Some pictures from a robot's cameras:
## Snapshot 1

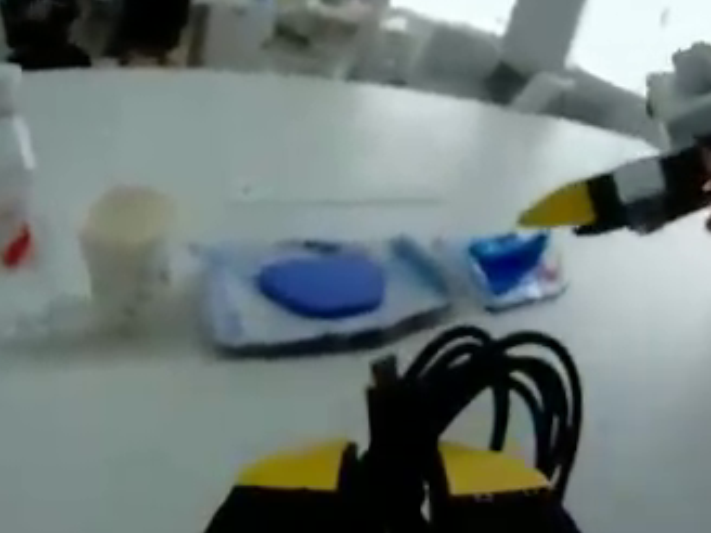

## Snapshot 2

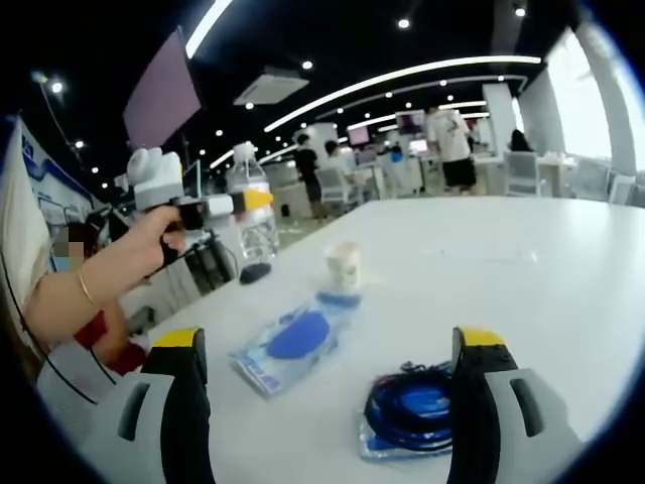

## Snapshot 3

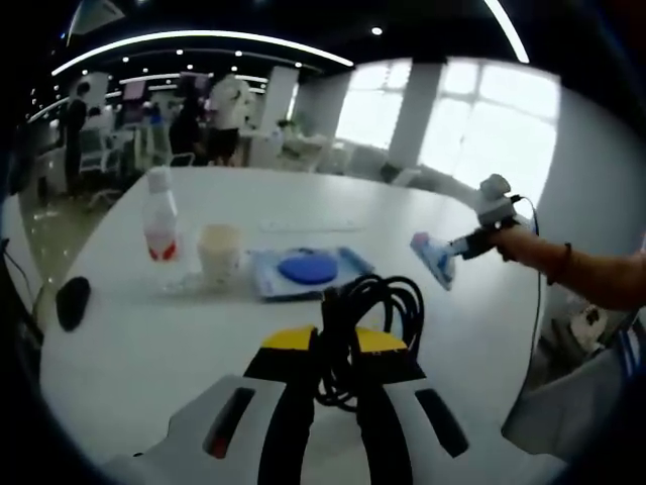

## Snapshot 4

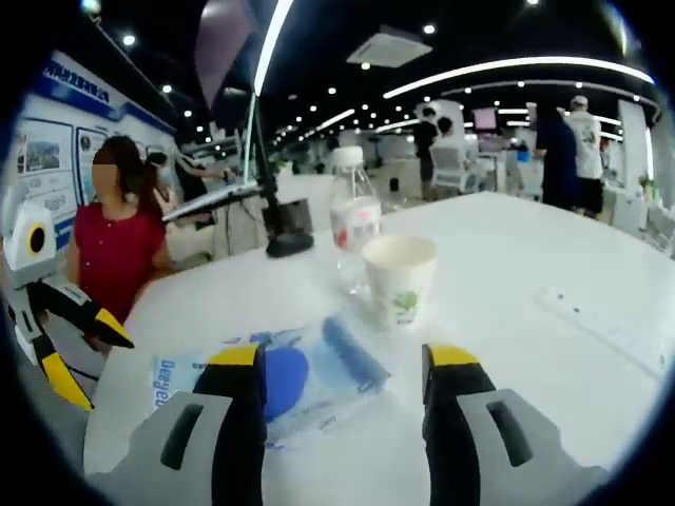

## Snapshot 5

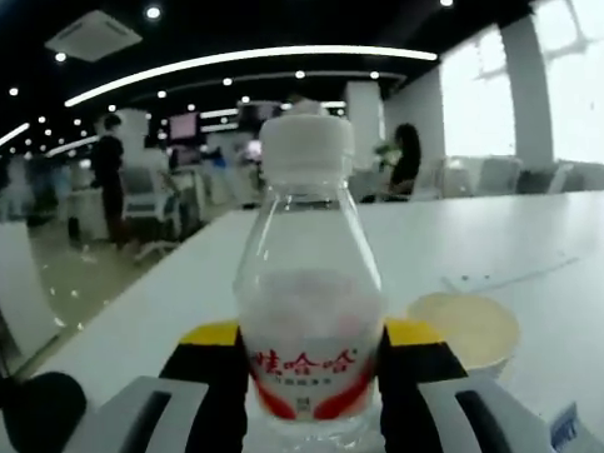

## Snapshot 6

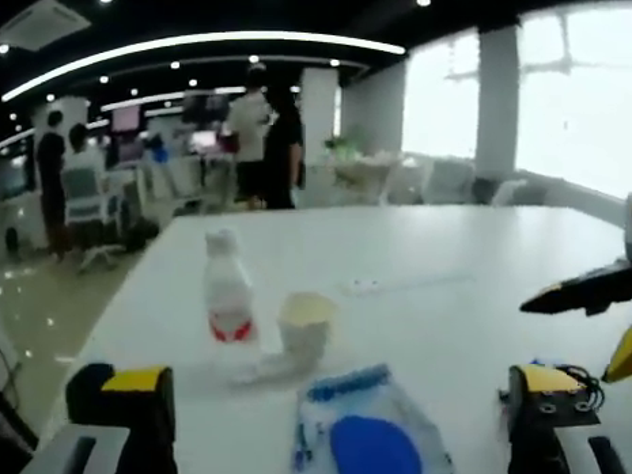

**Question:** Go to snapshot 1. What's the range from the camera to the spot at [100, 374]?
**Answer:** 0.254 m.

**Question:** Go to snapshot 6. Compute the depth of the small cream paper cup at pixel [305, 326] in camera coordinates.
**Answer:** 0.283 m.

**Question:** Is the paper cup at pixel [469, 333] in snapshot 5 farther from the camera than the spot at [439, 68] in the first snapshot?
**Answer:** No.

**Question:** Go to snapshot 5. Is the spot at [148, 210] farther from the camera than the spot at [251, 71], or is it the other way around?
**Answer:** The spot at [251, 71].

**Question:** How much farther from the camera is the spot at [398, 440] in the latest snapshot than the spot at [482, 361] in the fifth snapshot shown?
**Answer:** 0.115 m.

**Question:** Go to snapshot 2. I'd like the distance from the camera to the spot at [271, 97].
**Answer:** 2.973 m.

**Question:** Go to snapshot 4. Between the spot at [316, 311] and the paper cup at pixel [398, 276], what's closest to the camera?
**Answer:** The paper cup at pixel [398, 276].

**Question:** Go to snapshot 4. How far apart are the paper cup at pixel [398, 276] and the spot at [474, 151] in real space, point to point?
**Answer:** 3.366 m.

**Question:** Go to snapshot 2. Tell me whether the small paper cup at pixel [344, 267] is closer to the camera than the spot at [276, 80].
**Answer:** Yes.

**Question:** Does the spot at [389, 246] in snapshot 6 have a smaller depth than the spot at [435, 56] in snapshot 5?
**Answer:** Yes.

